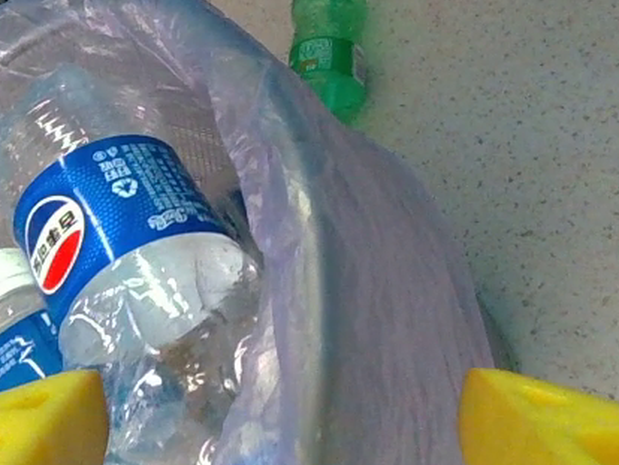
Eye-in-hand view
### gripper needs to avoid the green bottle — move left or right?
left

### To get the green bottle over to the blue label, would it have to go right or left in the image?
left

### The green bottle is fixed in place. Closer to the camera or farther from it: which way does the blue label have to go to reach it?
farther

### On the screen, to get to the green bottle, which vertical direction does the blue label need to take?
up

